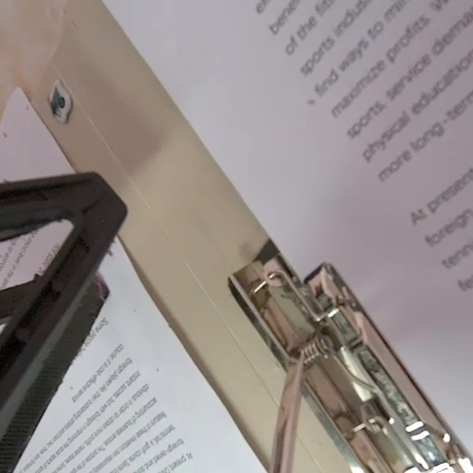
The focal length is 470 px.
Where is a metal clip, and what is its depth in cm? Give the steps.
Location: (399, 446)
Edge pixels: (325, 427), (405, 369)
Size in pixels = √((405 − 325)² + (427 − 369)²) = 99 px
Real size ≈ 3.2 cm
Distance = focal length × real size / size in pixels = 470 × 3.2 / 99 = 15.2 cm
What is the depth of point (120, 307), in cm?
18.9
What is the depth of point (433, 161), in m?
0.12
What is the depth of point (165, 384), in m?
0.19
